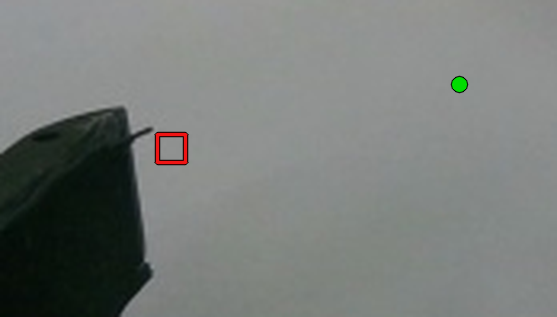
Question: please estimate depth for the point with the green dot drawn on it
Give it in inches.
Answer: 7.9

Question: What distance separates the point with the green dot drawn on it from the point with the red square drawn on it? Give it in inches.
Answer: 3.3

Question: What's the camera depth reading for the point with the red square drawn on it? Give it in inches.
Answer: 7.8

